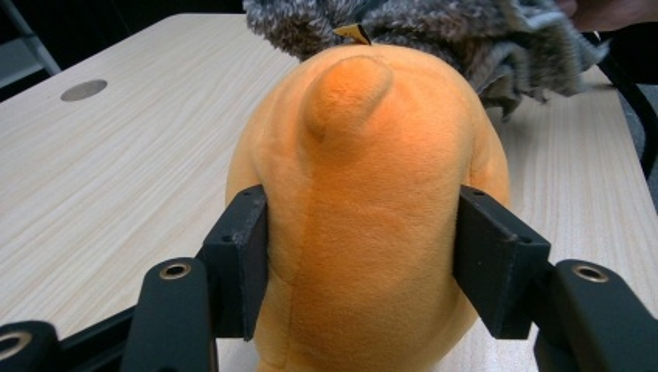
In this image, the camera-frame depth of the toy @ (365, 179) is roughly 79mm.
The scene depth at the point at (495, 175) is 107mm.
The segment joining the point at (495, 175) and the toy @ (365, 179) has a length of 53mm.
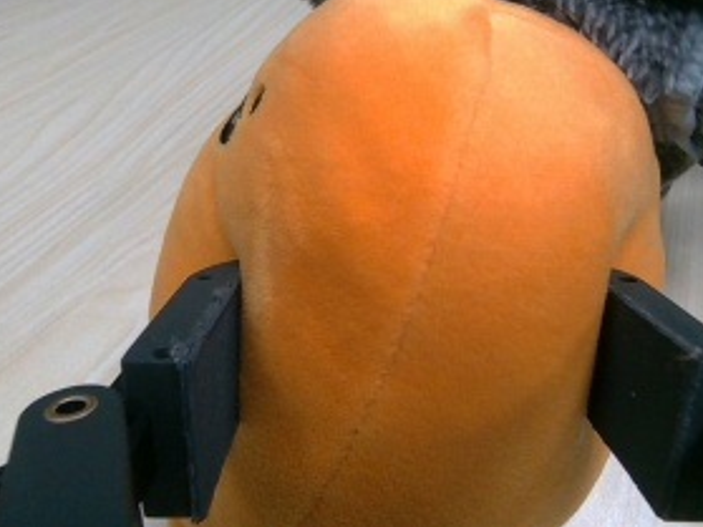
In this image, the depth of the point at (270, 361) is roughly 81mm.
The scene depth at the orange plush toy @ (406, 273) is 74mm.
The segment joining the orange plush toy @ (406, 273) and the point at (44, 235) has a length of 218mm.
